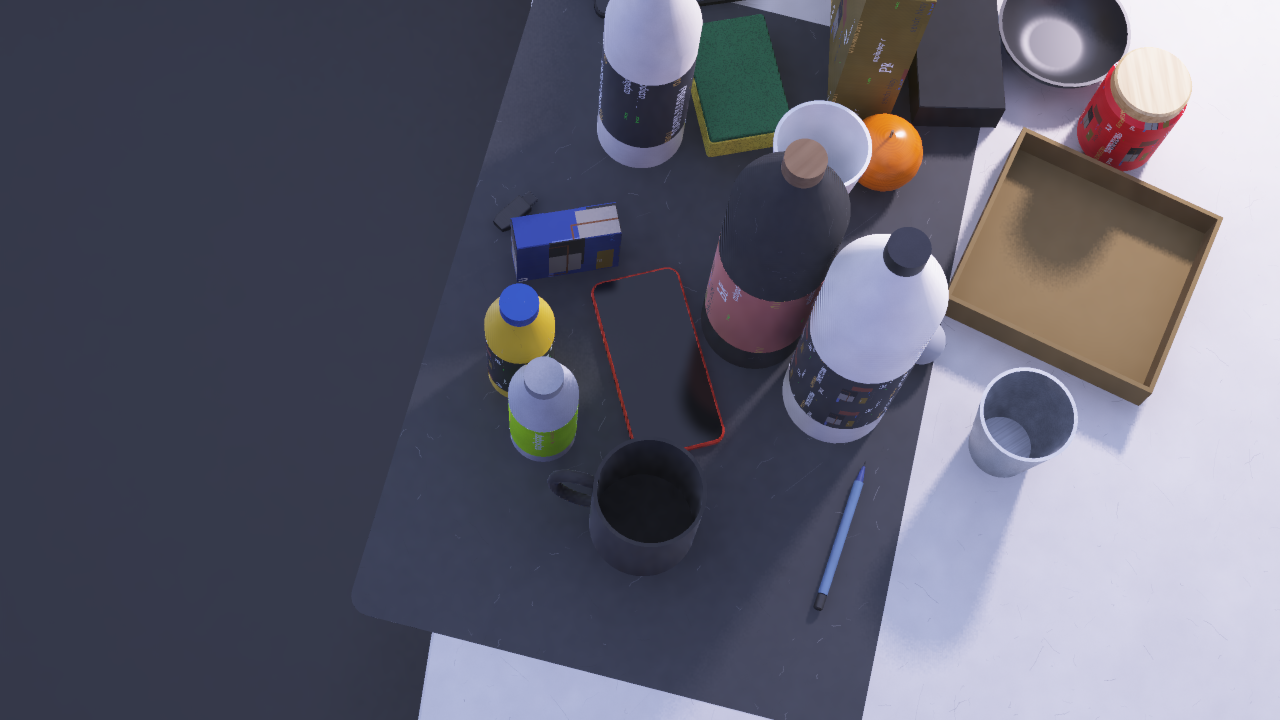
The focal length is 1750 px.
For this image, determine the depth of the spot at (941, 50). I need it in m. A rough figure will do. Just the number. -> 1.5
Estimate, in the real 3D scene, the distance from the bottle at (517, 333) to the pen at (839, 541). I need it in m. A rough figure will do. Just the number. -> 0.3
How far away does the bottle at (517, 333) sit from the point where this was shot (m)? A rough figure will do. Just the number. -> 1.3
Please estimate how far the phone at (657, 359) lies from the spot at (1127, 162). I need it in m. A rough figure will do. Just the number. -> 0.4
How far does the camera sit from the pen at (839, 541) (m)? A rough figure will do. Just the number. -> 1.4
